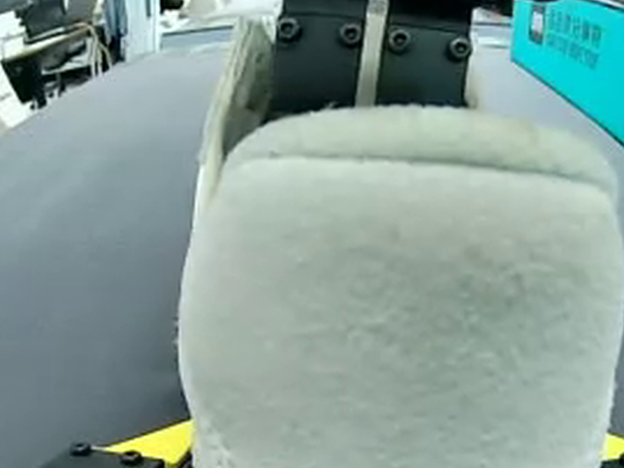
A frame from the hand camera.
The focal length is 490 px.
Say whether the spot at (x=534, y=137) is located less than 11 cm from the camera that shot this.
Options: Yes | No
Yes
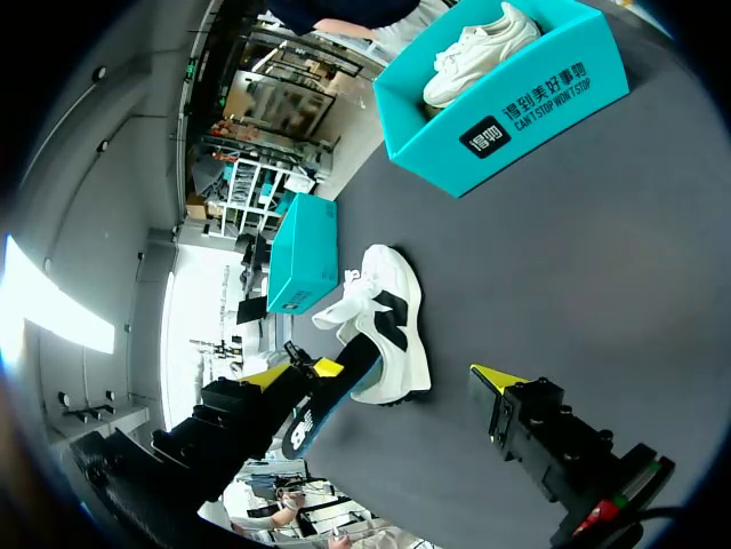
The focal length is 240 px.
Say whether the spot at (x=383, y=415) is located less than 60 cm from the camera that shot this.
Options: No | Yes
Yes
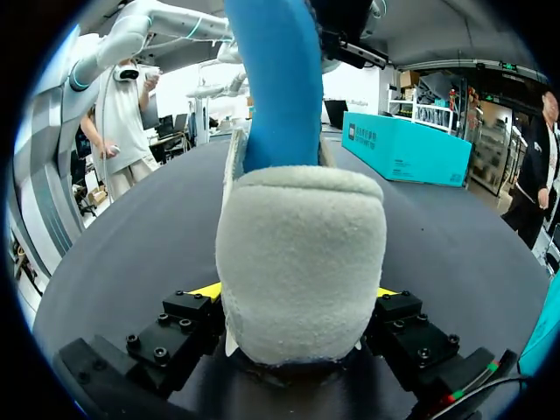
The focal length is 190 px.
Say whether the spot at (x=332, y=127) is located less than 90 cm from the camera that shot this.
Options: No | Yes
No
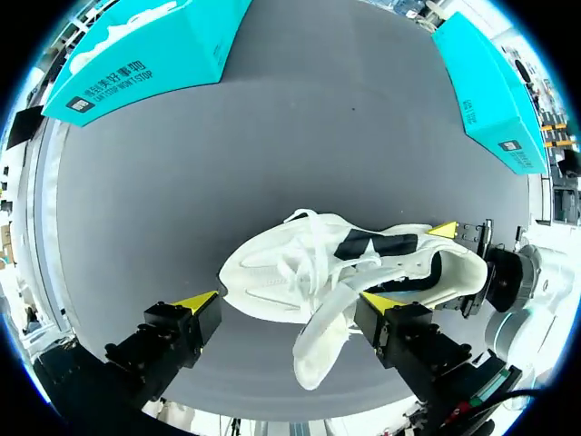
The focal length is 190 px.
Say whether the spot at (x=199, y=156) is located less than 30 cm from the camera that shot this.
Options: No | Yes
Yes
